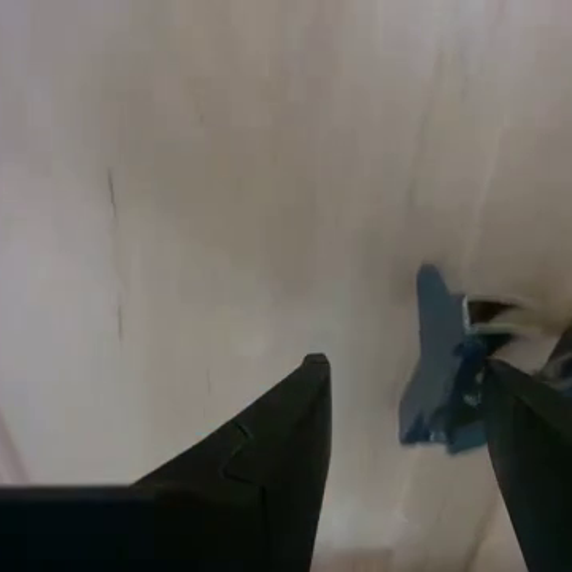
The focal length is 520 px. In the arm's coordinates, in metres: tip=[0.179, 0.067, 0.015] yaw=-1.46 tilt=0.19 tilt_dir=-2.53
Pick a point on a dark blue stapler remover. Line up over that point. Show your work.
Dark blue stapler remover: at (440, 378)
Spot straight below the gripper: (396, 333)
Error right in the image ≈ 0.009 m
Error up in the image ≈ -0.007 m
Image right, in the arm's axes = (cos(yaw), sin(yaw)) = (cos(-1.46), sin(-1.46)) = (0.111, -0.994)
Image up, in the arm's axes = (-sin(yaw), cos(yaw)) = (0.994, 0.111)
Move = error right · image right + error up · image up = 0.009 · (0.111, -0.994) + (-0.007) · (0.994, 0.111) = (-0.006, -0.010) m
Target = tip + move = (0.179, 0.067) + (-0.006, -0.010) = (0.173, 0.057) m
Length of the move = √((-0.006)² + (-0.010)²) = 0.012 m
Already lined up (within 0.02 m)? 0.012 < 0.02, so yes
